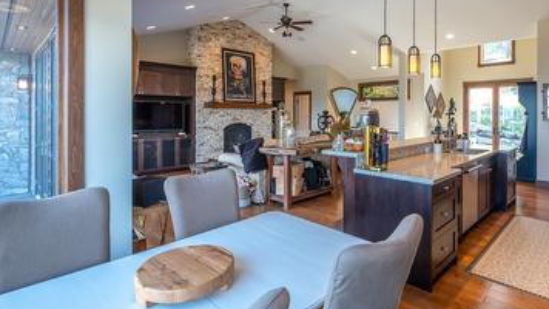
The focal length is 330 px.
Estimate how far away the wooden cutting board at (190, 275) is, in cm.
116.7
